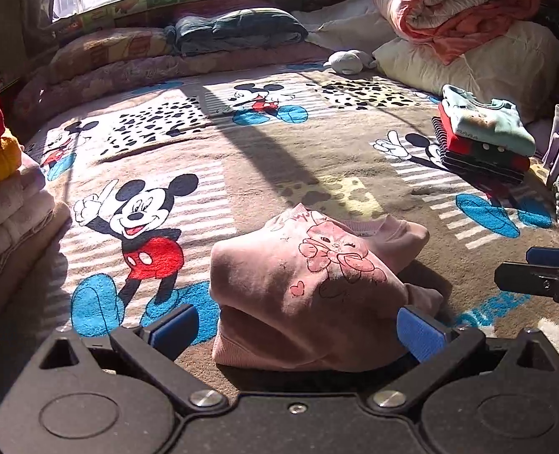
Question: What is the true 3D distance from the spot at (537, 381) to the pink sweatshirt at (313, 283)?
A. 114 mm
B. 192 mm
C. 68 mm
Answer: B

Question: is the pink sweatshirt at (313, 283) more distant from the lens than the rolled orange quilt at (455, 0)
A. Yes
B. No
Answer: B

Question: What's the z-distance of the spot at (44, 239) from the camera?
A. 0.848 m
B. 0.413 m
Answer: B

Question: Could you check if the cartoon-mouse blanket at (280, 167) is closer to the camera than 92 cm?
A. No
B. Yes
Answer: B

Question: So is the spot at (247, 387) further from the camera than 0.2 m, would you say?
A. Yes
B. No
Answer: A

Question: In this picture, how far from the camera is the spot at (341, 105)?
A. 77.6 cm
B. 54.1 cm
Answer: A

